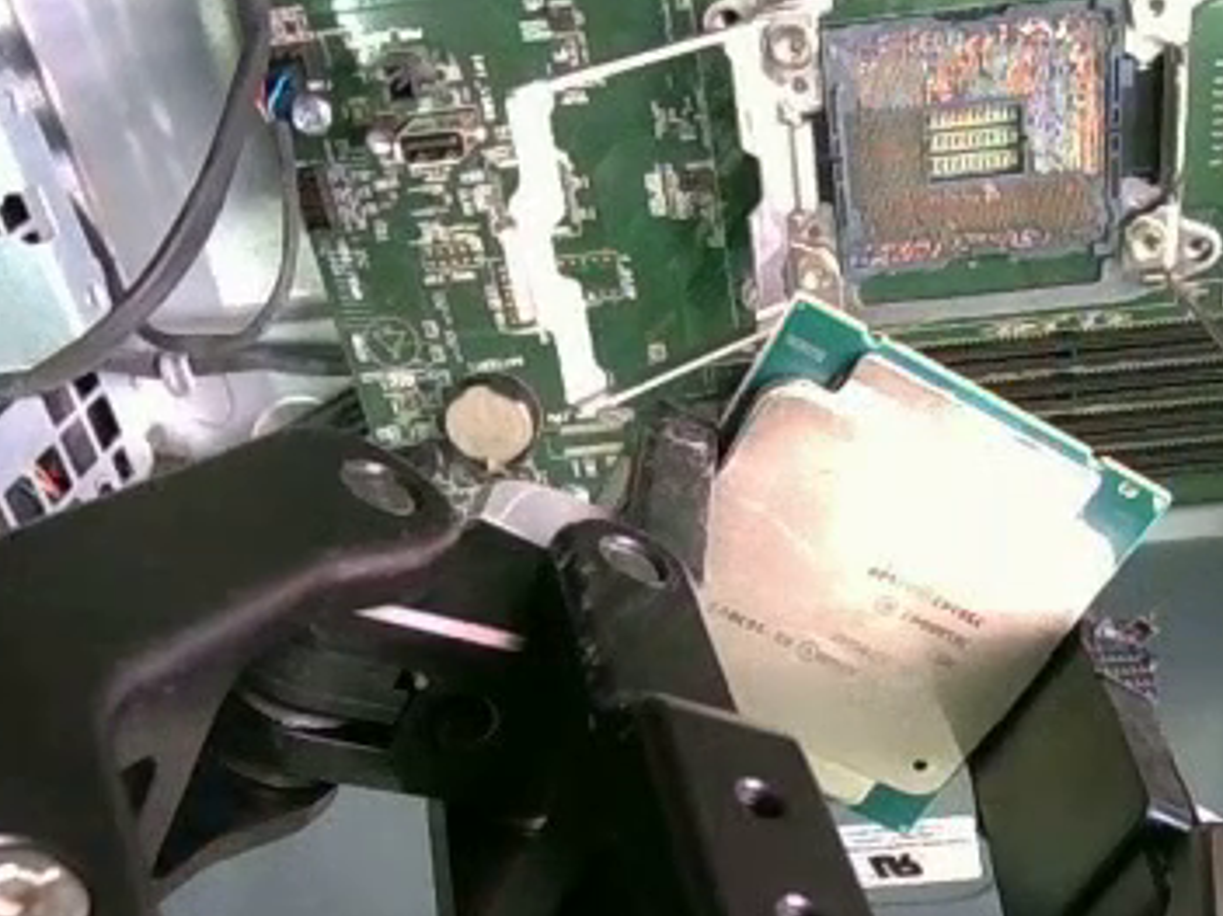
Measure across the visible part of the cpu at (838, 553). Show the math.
Actual size ≈ 4.2 cm
Edge pixels: (713, 483), (1041, 667)
Size in pixels = √((1041 − 713)² + (667 − 483)²) = 376 px
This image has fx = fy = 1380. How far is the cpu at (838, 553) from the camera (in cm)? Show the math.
Depth = focal length × actual size / size in pixels = 1380 × 4.2 / 376 = 15.4 cm
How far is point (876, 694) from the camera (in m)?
0.154
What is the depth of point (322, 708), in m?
0.105
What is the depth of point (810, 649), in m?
0.150
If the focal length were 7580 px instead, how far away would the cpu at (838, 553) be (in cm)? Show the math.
Depth = focal length × actual size / size in pixels = 7580 × 4.2 / 376 = 84.7 cm
